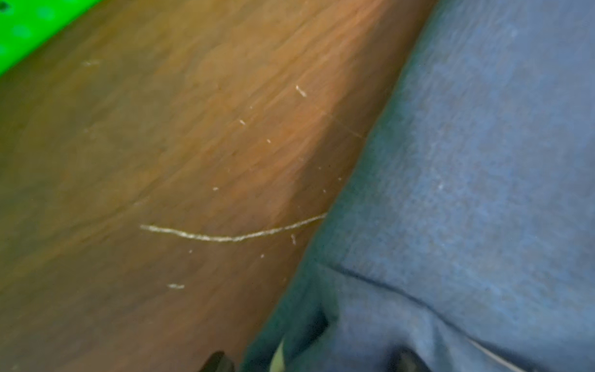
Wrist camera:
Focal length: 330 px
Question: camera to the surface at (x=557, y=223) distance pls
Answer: about 9.3 centimeters

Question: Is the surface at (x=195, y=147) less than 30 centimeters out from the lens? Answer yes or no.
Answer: yes

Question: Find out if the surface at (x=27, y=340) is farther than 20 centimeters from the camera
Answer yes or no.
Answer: no

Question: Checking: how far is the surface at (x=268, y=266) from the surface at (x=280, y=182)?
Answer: about 2.6 centimeters

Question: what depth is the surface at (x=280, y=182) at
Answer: about 10.9 centimeters

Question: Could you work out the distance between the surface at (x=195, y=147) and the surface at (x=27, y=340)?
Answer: about 7.6 centimeters

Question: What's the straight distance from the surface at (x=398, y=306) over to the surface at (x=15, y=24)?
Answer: about 12.6 centimeters

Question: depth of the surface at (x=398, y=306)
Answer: about 9.5 centimeters

